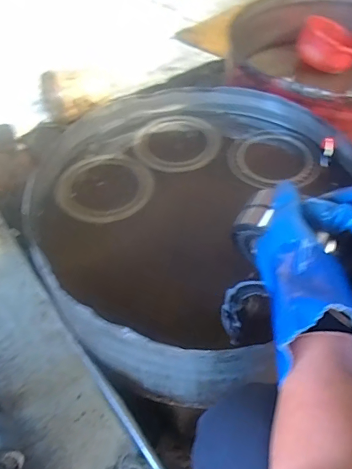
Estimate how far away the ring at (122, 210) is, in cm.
74.4
